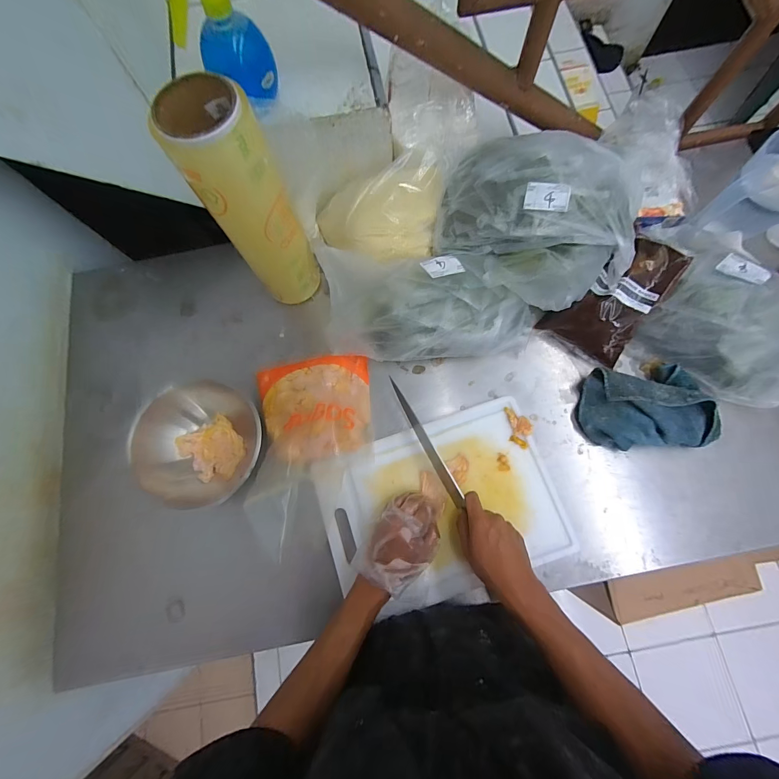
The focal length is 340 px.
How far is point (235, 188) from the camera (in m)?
0.439
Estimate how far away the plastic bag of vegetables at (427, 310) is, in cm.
54.0
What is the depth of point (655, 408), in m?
0.496
